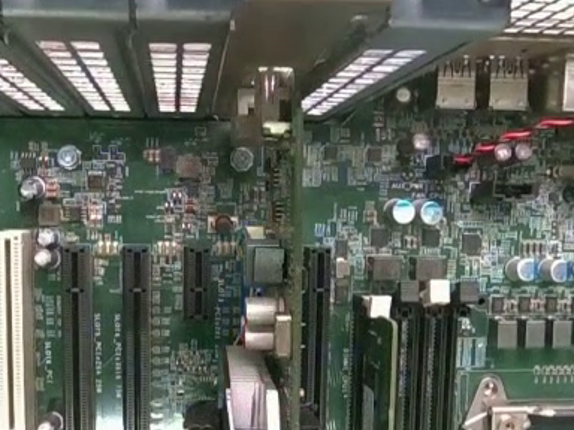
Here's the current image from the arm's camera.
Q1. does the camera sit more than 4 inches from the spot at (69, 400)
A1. yes

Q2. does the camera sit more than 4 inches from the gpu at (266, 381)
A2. yes

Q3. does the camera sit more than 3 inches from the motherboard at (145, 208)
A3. yes

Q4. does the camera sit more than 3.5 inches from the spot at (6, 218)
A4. yes

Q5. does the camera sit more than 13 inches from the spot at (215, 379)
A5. no

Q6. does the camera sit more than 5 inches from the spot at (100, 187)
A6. yes

